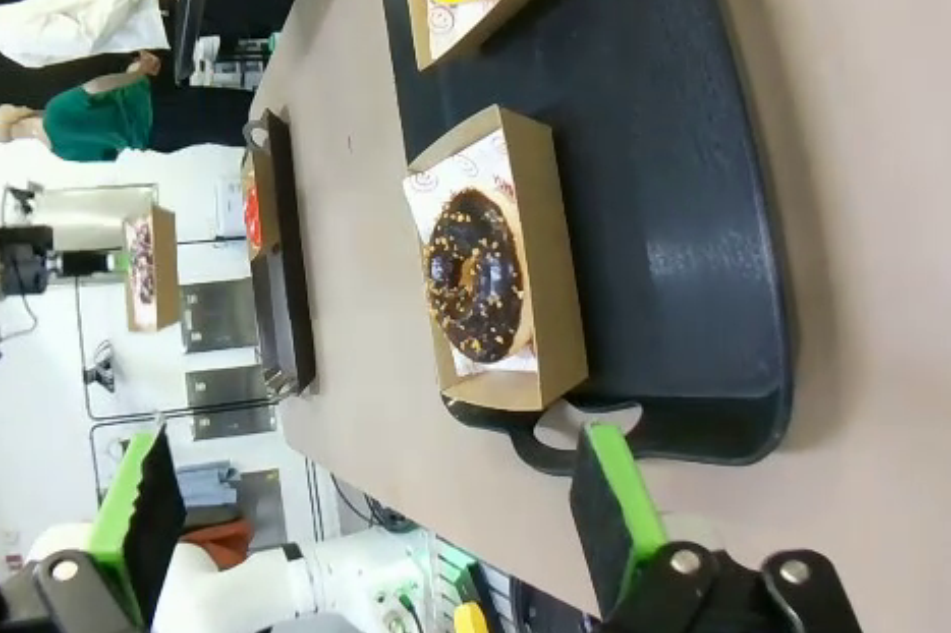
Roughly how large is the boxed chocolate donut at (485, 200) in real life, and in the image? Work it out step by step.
Real size ≈ 14.6 cm
Opposite edges: (470, 118), (519, 410)
Size in pixels = √((519 - 470)² + (410 - 118)²) = 296 px
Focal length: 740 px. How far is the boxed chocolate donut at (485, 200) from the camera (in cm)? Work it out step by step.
Depth = focal length · real size / size in pixels = 740 · 14.6 / 296 = 36.5 cm
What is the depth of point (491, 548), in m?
0.462
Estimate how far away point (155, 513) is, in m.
0.117
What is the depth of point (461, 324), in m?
0.389
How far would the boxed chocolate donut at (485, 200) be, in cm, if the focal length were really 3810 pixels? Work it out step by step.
Depth = focal length · real size / size in pixels = 3810 · 14.6 / 296 = 187.9 cm
